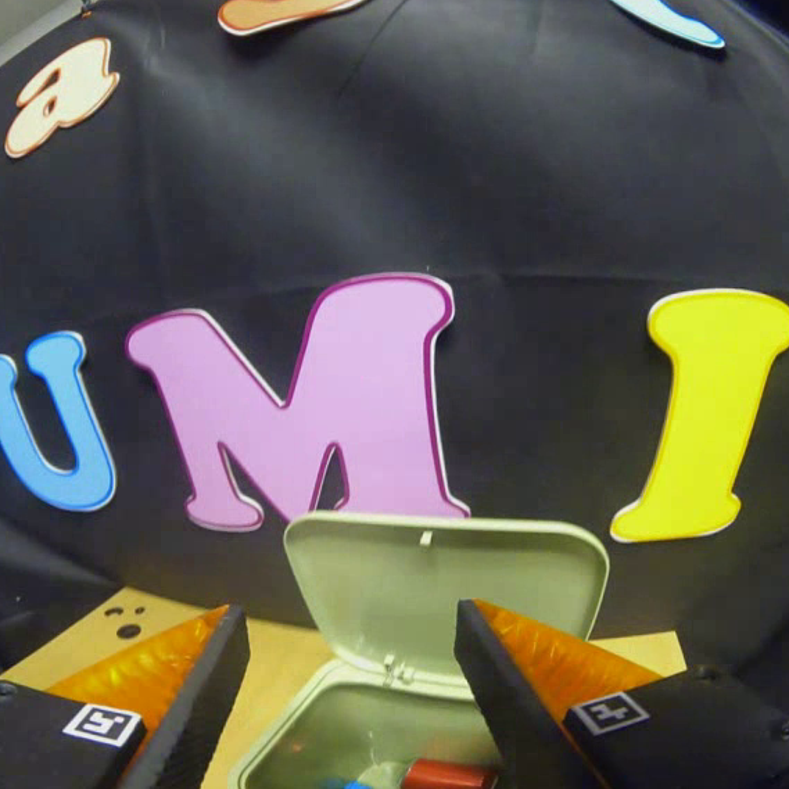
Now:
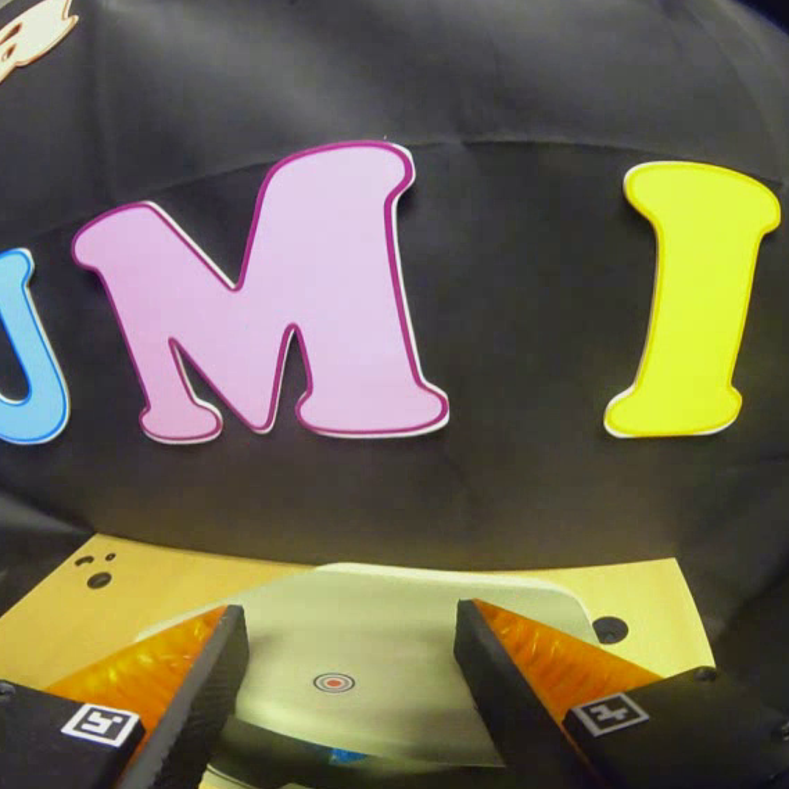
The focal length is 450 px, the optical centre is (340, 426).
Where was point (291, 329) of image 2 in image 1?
[333, 446]
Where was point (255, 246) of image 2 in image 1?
[303, 369]
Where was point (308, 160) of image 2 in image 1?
[355, 289]
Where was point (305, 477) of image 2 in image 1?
hidden
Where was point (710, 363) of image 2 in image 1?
[713, 476]
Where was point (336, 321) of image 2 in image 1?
[374, 443]
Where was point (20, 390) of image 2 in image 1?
[67, 462]
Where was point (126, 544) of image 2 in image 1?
[155, 599]
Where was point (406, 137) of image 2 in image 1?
[449, 269]
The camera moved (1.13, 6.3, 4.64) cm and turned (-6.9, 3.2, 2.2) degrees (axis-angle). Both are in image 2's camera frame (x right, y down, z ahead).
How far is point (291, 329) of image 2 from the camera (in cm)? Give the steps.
Same point in image 1: (333, 446)
Lens distortion: too large to triangulate
Estimated depth ≈ 37.6 cm
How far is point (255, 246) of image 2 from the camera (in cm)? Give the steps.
Same point in image 1: (303, 369)
Lens distortion: too large to triangulate
Estimated depth ≈ 34.2 cm
